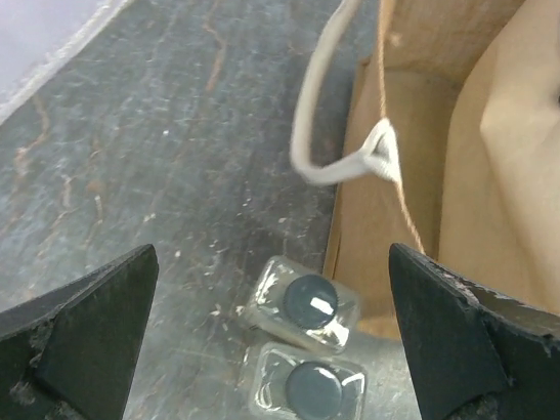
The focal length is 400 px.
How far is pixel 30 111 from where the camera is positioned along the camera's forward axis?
464mm

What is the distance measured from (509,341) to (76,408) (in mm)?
91

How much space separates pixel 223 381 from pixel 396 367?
0.182 m

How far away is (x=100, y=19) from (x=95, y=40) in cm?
3.0

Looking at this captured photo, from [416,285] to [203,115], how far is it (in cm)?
42.3

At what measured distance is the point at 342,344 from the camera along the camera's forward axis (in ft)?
0.882

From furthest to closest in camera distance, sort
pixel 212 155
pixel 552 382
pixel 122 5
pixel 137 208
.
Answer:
pixel 122 5 → pixel 212 155 → pixel 137 208 → pixel 552 382

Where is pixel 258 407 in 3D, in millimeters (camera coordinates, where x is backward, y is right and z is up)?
(-251, -13, -122)

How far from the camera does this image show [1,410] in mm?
66

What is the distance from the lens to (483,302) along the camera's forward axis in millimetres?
90

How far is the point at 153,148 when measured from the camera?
47.0 centimetres

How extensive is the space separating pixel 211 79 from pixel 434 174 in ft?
1.011

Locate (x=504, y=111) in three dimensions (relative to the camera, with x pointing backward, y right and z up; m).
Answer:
(-0.345, 0.196, 0.086)

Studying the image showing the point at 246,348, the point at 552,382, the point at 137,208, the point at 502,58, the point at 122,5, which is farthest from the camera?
the point at 122,5

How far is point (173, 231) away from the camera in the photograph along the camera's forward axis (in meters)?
0.442

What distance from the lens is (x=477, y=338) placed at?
0.083 m

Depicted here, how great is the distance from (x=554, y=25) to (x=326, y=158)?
26.2cm

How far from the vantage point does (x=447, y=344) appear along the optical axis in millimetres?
98

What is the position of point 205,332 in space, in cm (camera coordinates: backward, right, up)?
(-41.3, -7.7, -12.5)

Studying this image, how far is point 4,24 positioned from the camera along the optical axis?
0.401m

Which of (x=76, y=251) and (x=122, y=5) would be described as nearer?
(x=76, y=251)

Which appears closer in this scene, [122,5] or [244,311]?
[244,311]
